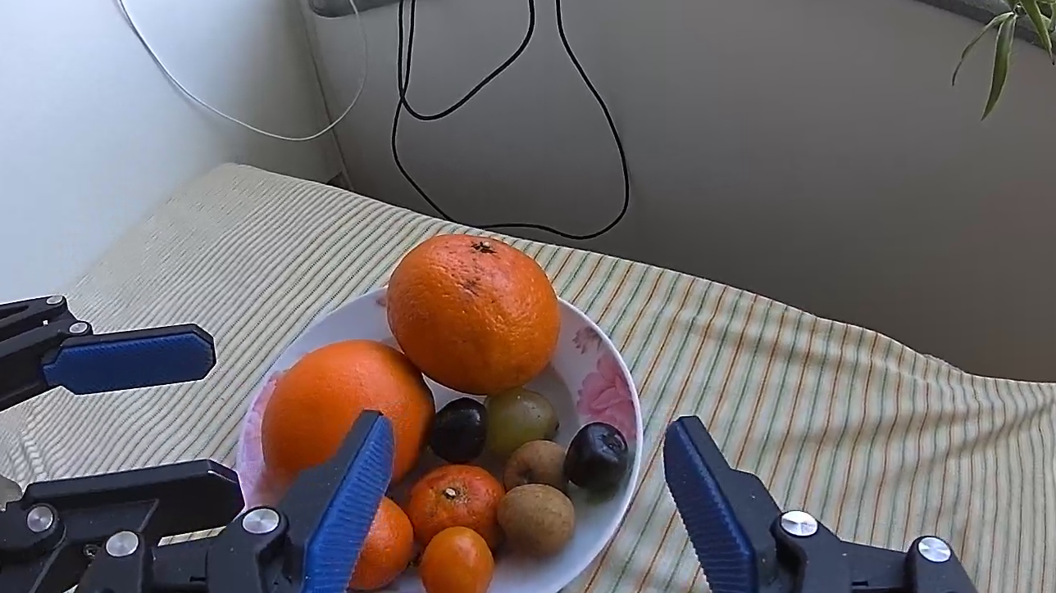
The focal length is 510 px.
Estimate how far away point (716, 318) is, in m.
0.263
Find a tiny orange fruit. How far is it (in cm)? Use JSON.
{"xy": [455, 568], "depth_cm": 14.5}
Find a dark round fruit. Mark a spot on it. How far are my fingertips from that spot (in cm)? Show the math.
Where the fingertips would meet: pixel (528, 433), depth ≈ 12.9 cm
Dark round fruit: pixel (460, 424), depth ≈ 18.6 cm
Ahead = object depth - fingertip depth = 18.6 - 12.9 = 5.7 cm
Right of the fingertips ≈ -2.5 cm
Down from the fingertips ≈ 1.3 cm
Total distance = √(ahead² + right² + down²) = √(5.7² + (-2.5)² + 1.3²) = 6.4 cm
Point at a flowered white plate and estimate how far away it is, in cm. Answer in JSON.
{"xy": [587, 380], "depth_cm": 21.8}
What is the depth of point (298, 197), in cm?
40.8
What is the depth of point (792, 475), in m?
0.193
